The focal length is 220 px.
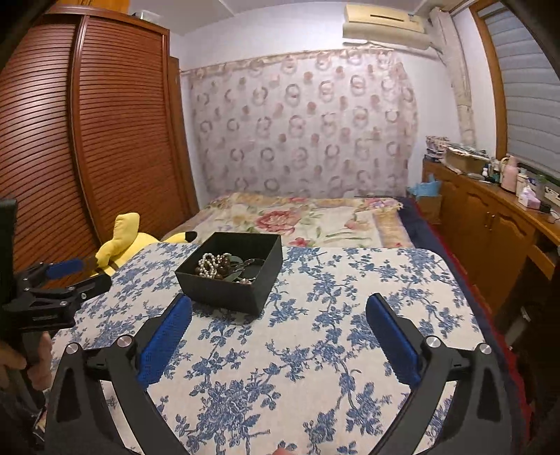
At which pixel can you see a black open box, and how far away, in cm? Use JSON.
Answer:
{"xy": [231, 271], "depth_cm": 33.5}

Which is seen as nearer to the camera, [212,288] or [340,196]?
[212,288]

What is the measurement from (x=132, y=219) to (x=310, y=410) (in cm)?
78.2

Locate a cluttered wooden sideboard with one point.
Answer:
(490, 224)

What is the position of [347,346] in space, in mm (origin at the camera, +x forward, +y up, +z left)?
(219, -128, -79)

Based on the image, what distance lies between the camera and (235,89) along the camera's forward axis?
178.9 centimetres

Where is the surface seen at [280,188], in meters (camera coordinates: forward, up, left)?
(2.214, 0.491, -0.018)

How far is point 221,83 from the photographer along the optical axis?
1.774 m

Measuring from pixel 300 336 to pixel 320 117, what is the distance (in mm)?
2039

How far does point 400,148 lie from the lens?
1740mm

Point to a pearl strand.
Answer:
(208, 263)

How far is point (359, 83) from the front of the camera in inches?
61.43

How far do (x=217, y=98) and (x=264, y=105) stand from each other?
0.523 metres

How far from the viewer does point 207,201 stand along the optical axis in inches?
95.55

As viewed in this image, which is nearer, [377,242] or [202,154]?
[377,242]

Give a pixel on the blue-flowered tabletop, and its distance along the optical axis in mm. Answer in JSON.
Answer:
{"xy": [315, 350], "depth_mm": 221}

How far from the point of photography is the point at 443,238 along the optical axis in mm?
1429

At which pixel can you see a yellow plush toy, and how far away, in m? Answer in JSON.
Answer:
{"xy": [130, 238], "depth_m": 0.644}

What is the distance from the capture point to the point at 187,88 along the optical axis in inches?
71.74

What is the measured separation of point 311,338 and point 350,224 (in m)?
0.968

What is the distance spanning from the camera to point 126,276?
0.383 m

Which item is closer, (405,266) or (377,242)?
(405,266)
